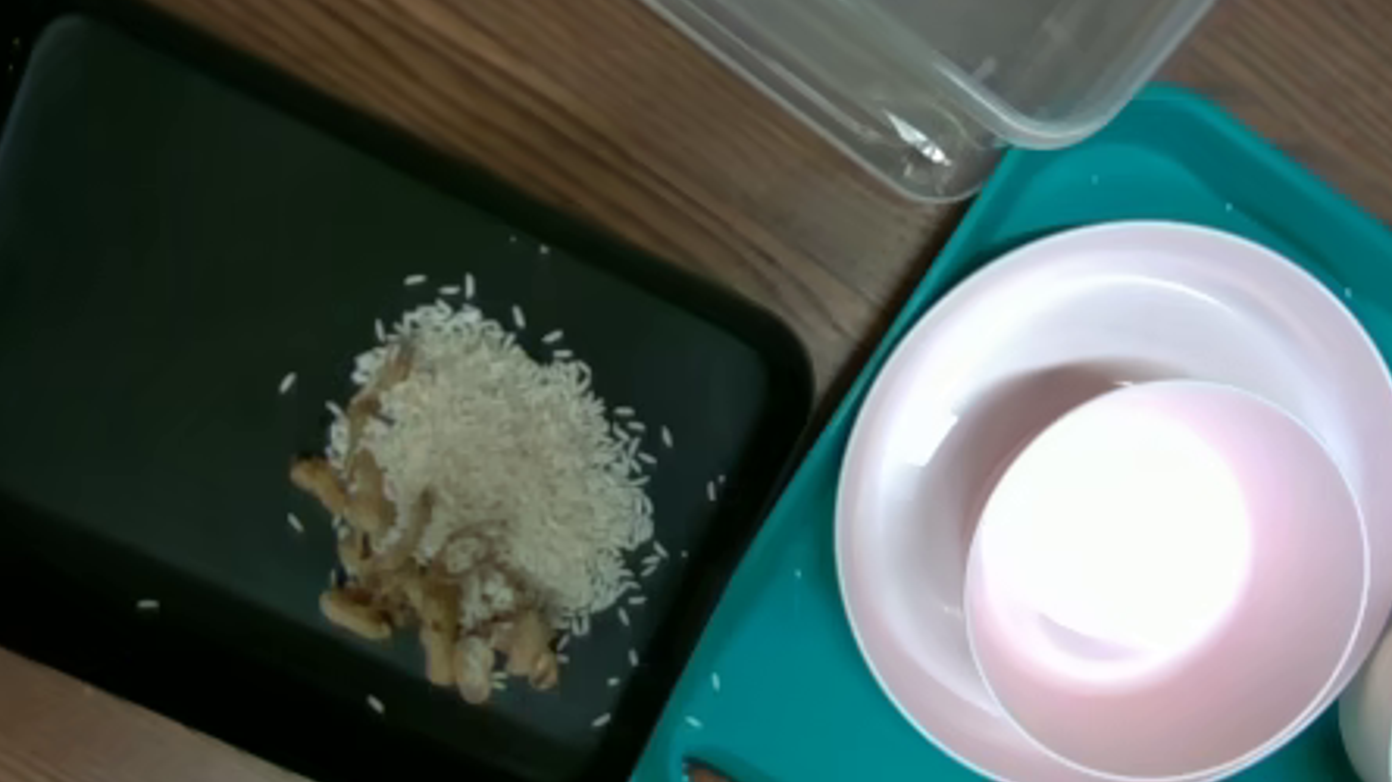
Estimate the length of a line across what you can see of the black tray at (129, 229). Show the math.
True span ≈ 19.1 cm
Edge pixels: (140, 701), (387, 129)
Span in the image = √((387 − 140)² + (701 − 129)²) = 623 px
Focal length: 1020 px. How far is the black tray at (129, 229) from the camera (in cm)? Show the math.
Depth = focal length × true span / span in the image = 1020 × 19.1 / 623 = 31.3 cm
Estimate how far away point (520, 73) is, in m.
0.31
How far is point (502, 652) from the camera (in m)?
0.34
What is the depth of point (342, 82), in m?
0.31
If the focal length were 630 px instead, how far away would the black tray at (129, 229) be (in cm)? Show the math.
Depth = focal length × true span / span in the image = 630 × 19.1 / 623 = 19.3 cm
